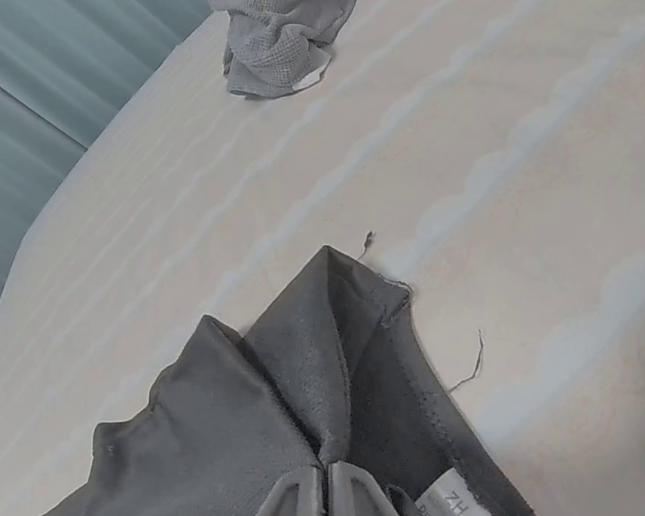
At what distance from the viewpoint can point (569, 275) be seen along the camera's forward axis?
0.12m

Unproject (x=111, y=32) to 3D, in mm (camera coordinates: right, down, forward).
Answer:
(-740, -800, 1161)

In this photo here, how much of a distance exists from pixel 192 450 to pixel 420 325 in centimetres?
11.9

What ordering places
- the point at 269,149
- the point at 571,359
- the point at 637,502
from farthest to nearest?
the point at 269,149 → the point at 571,359 → the point at 637,502

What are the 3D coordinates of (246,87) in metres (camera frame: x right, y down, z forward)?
(-0.068, -0.154, 0.333)

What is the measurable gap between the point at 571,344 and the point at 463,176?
89 millimetres

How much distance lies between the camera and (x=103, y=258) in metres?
0.42

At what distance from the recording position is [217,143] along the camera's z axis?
0.36 meters

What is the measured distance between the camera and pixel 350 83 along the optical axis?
10.73 inches

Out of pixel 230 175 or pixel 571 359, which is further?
pixel 230 175

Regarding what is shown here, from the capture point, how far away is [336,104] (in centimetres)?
26.7

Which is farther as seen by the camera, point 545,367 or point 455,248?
point 455,248

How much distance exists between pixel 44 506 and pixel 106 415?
0.12 m

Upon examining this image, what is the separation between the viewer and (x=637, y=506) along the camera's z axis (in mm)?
76

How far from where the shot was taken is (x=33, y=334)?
0.48 m

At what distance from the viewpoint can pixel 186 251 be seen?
29.3 cm

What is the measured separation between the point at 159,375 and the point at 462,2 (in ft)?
1.06

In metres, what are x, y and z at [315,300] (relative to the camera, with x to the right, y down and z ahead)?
(-0.003, 0.016, 0.152)

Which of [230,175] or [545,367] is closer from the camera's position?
[545,367]

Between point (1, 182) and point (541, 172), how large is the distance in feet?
6.27

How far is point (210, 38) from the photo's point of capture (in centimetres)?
73.2

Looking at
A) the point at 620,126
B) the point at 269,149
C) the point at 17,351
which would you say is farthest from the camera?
the point at 17,351

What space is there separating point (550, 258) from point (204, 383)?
158mm
